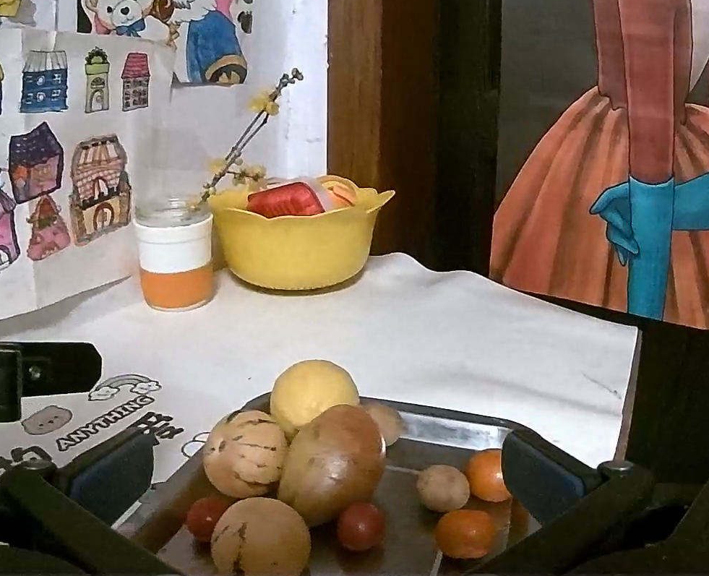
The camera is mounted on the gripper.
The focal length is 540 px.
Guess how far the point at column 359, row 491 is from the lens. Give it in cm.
The z-distance from the camera to the point at column 359, row 491 is 25.4 cm.
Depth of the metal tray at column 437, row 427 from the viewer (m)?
The range from the camera to the metal tray at column 437, row 427 is 0.332 m.
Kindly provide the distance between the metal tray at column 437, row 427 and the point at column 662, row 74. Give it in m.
The actual distance between the metal tray at column 437, row 427 and the point at column 662, row 74 is close to 0.642 m.
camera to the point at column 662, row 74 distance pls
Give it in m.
The camera sees the point at column 662, row 74 at a depth of 0.647 m.
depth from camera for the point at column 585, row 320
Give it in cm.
In camera coordinates, the point at column 585, row 320 has a depth of 53.1 cm.
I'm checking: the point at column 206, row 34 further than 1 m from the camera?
no
